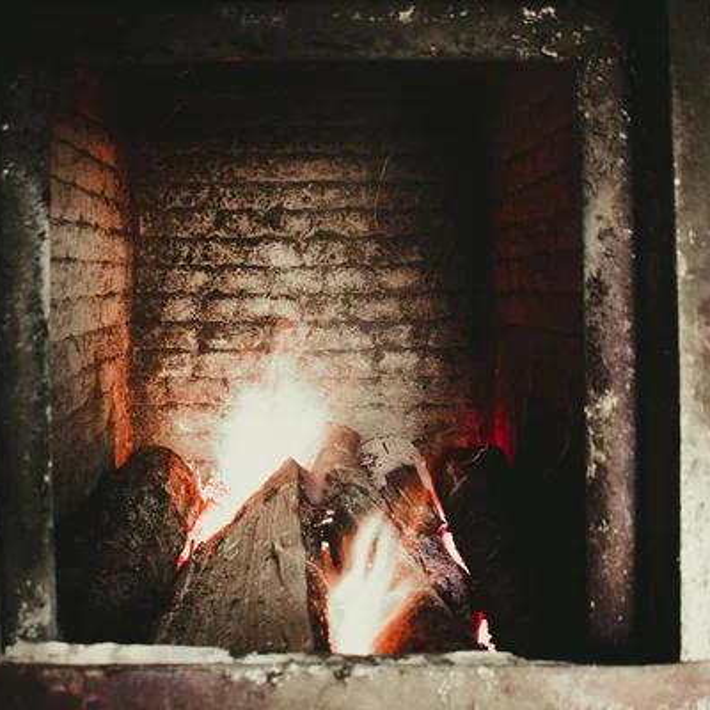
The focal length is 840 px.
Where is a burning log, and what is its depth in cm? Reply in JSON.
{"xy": [409, 556], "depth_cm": 56.8}
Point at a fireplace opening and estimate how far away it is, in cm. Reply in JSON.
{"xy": [320, 355], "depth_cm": 76.3}
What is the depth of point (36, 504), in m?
0.396
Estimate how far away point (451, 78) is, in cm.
74.1
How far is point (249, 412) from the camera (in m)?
0.764
